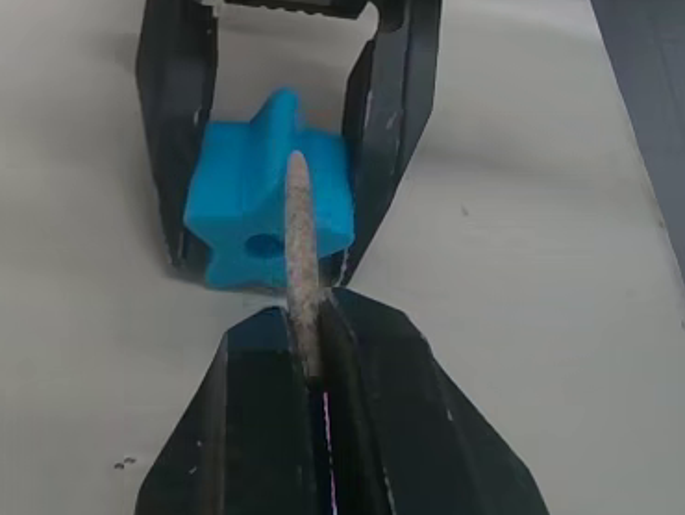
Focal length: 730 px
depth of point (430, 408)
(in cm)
6.9
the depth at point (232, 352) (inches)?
3.0
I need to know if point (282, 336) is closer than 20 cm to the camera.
yes
